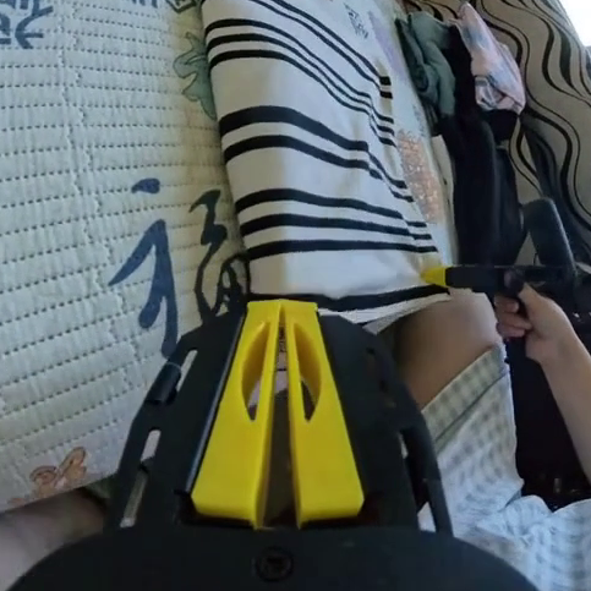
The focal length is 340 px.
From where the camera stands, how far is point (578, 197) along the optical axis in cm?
90.4

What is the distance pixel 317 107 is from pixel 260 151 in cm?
9.9

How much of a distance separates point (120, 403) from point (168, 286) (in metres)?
0.084

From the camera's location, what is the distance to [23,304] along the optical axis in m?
0.156

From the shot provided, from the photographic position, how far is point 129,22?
0.207m

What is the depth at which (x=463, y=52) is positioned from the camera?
767 mm

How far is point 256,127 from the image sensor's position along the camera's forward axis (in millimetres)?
256

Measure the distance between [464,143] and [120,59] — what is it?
2.823 ft

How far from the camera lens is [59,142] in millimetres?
173

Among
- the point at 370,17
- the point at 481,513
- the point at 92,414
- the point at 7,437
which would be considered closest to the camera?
the point at 7,437

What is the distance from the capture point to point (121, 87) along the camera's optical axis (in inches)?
8.14

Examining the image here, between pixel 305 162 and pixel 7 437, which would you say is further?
pixel 305 162

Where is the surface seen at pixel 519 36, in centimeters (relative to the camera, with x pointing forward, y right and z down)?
(88.1, 82.9, -94.5)

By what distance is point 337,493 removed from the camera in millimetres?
63

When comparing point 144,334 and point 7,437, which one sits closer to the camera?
point 7,437

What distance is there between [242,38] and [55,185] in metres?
0.205

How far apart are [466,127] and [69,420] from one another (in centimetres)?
101.0

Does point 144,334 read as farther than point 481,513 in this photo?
No

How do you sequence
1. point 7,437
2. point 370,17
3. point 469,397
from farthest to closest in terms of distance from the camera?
point 370,17 > point 469,397 > point 7,437

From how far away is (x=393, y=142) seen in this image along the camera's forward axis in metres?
0.494

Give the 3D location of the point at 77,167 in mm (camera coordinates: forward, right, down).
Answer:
(184, -139, -82)

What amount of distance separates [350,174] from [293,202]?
0.379 ft

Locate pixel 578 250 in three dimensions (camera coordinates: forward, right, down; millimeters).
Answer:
(950, 981, -156)
